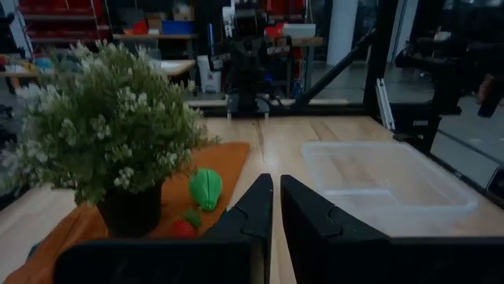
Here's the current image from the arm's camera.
<question>Please find the distance between the bushy potted plant at (113, 132) and the gripper's fingertips. [cm]</question>
<answer>17.5 centimeters</answer>
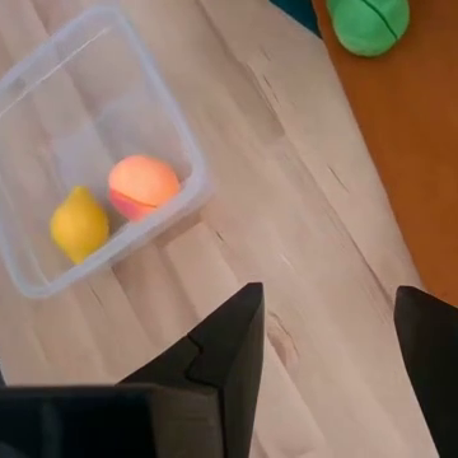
<question>Please find the distance between the yellow lemon at (79, 222) and the gripper's fingertips. [cm]</question>
<answer>27.1 centimeters</answer>
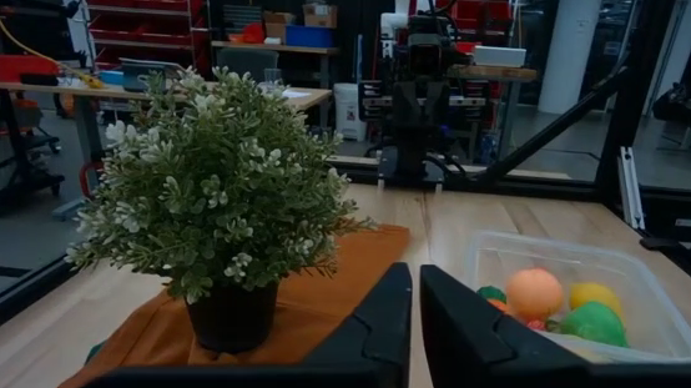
<question>Please find the distance between the orange cloth at (154, 341) and the gripper's fingertips. [cm]</question>
<answer>31.8 centimeters</answer>
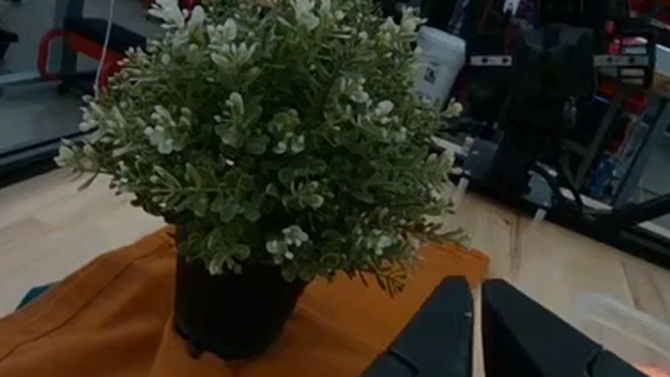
<question>Please find the distance between the orange cloth at (81, 361) and the gripper's fingertips. [cm]</question>
<answer>27.2 centimeters</answer>
